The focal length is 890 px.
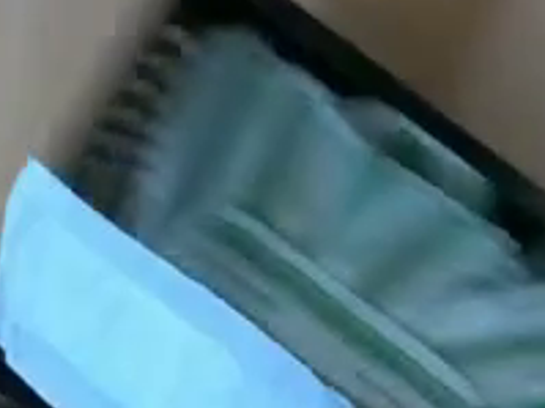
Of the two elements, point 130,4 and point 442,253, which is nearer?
point 442,253

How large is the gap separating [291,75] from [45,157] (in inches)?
3.27

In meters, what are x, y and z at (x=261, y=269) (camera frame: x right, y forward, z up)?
(-0.003, 0.223, -0.017)

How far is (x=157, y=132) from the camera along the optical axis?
20.9 centimetres

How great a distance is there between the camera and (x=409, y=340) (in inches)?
8.49

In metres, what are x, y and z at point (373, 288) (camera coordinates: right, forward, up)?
(0.025, 0.219, -0.021)

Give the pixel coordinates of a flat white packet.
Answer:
(146, 373)

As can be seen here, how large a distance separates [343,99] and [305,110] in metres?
0.014

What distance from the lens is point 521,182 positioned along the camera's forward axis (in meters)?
0.192

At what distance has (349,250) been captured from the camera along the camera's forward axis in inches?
8.62

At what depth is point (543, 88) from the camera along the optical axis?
226 mm

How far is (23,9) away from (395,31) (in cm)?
9.8

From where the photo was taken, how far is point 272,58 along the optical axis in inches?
8.08

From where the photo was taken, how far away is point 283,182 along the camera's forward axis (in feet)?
0.718

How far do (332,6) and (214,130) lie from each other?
1.78 inches

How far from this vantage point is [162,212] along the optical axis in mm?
220

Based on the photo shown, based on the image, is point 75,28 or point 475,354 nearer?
point 475,354
